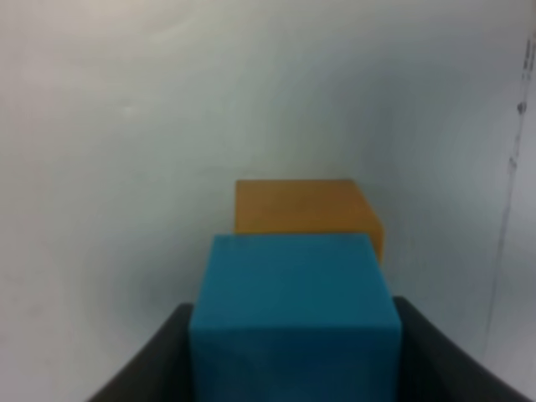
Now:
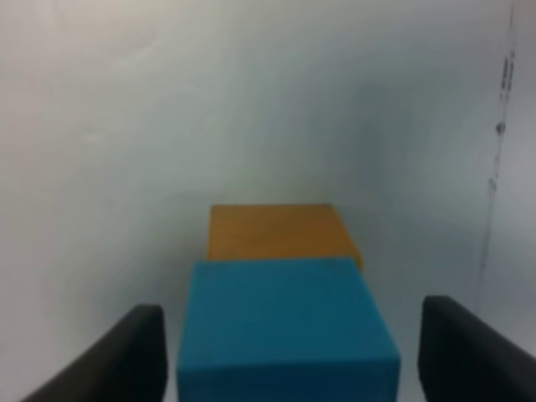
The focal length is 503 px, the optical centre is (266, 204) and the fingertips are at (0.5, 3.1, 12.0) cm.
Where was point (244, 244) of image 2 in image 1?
[270, 217]
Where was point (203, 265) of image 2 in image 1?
[224, 238]
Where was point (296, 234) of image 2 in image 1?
[320, 208]
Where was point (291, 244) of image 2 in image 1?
[315, 217]
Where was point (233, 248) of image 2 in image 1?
[259, 221]
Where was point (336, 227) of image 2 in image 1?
[358, 201]
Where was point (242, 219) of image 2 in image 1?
[267, 194]
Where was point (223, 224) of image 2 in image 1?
[247, 199]
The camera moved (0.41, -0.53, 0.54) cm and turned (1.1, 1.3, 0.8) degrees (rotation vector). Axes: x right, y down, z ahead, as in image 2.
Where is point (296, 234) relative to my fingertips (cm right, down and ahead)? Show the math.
Same point in image 1: (320, 208)
Lens distortion: small
Corrected for the turn = (320, 208) rotated by (-1.1, -1.3, -0.8) degrees = (309, 217)
Disparity in y = 217 - 234 = -17 px
Pixels from centre = 217 - 204 = 13 px
Depth = (focal length · move down - pixels from centre · move ahead) / disparity = (503 · (-0.53) - 13 · 0.54) / (-17) = (-266.59 - 7.02) / (-17) = -273.61 / (-17) = 16.1 cm
Right of the camera = (x - centre x) · depth / focal length = (296 - 266) · 16.1 / 503 = 1.0 cm
Down from the camera = (y - centre y) · depth / focal length = (234 - 204) · 16.1 / 503 = 1.0 cm
Offset = (right, down, depth) - fingertips = (1.0, 1.0, 16.1) - (0.5, 3.1, 12.0) = (0.5, -2.1, 4.1) cm
Between the fingers? no
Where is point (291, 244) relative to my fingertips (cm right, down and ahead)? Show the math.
Same point in image 1: (315, 217)
Lens distortion: small
Corrected for the turn = (315, 217) rotated by (-1.1, -1.3, -0.8) degrees = (304, 226)
Disparity in y = 226 - 244 = -18 px
Pixels from centre = 226 - 204 = 22 px
Depth = (focal length · move down - pixels from centre · move ahead) / disparity = (503 · (-0.53) - 22 · 0.54) / (-18) = (-266.59 - 11.88) / (-18) = -278.47 / (-18) = 15.5 cm
Right of the camera = (x - centre x) · depth / focal length = (291 - 266) · 15.5 / 503 = 0.8 cm
Down from the camera = (y - centre y) · depth / focal length = (244 - 204) · 15.5 / 503 = 1.2 cm
Offset = (right, down, depth) - fingertips = (0.8, 1.2, 15.5) - (0.5, 3.1, 12.0) = (0.3, -1.9, 3.5) cm
Between the fingers? no
